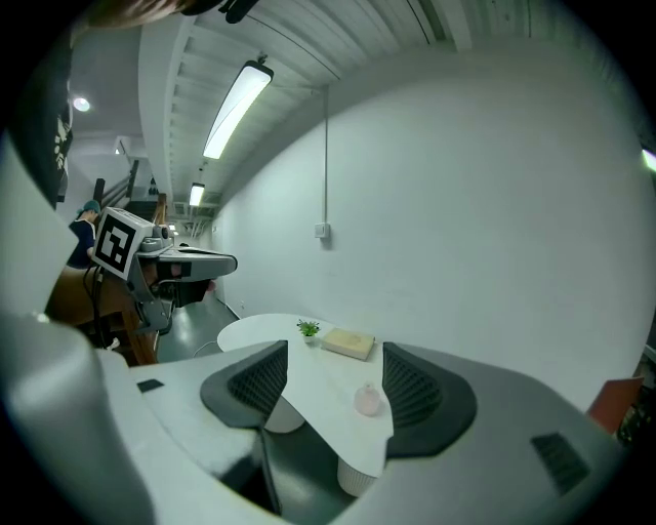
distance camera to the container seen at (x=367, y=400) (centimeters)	35.5
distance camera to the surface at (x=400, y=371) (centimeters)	7.1
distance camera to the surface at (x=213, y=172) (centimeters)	207.3
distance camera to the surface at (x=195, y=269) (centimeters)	16.4
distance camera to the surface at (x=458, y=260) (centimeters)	51.6
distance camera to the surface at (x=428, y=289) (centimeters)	59.8
